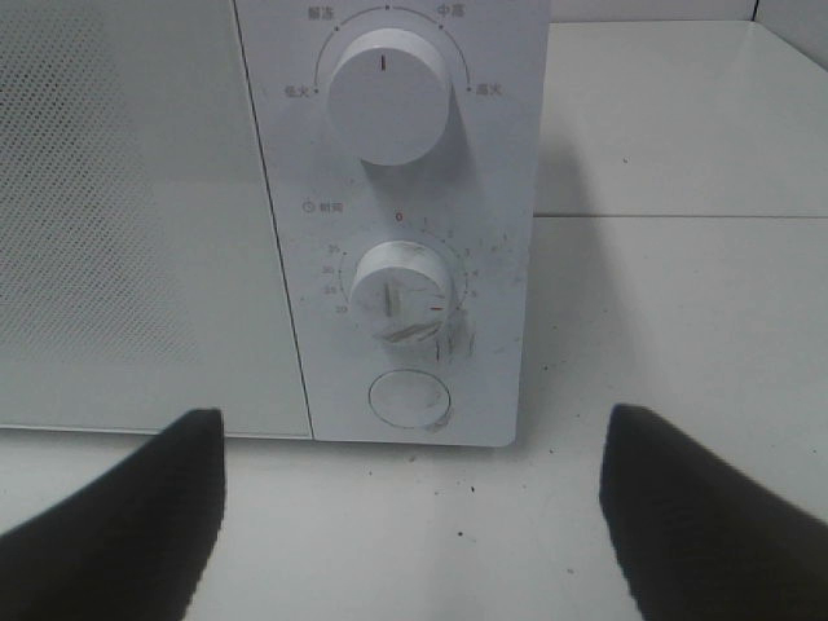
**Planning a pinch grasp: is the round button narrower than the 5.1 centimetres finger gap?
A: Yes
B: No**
A

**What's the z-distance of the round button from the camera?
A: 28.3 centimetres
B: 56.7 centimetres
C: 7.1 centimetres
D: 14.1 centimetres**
A

